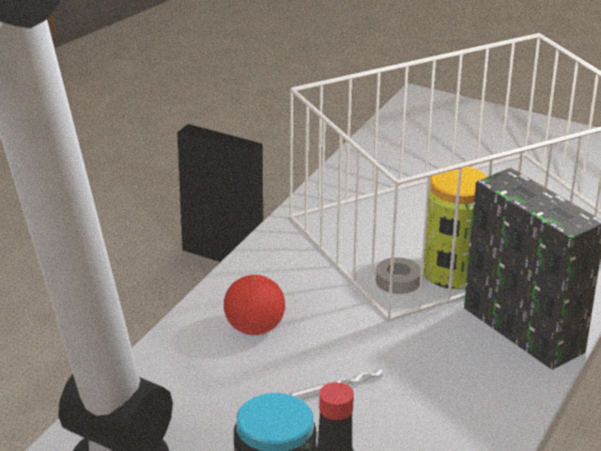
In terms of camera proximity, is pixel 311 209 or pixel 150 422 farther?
pixel 311 209

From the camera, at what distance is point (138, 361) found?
1.671 metres

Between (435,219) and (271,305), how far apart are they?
25.3 centimetres

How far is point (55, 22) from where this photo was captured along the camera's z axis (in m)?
4.277

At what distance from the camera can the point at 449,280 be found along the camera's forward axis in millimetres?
1767

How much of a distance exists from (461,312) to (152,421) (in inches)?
20.21

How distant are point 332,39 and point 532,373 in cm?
284.9

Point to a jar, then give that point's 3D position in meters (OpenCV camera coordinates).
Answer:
(445, 226), at (0.190, 0.002, 1.756)

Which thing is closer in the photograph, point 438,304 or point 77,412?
point 77,412

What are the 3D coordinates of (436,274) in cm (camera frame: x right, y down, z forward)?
(18.3, 6.6, 180.2)

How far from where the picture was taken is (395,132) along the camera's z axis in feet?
7.185

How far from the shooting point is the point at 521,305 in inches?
65.86

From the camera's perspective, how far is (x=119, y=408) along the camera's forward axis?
139.1 centimetres

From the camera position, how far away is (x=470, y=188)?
174.3cm

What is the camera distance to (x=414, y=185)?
204.5cm

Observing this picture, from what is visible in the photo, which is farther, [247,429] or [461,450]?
[461,450]

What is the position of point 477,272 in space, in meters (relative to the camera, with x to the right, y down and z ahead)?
(0.228, 0.061, 1.725)

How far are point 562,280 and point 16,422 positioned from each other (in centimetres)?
151.6
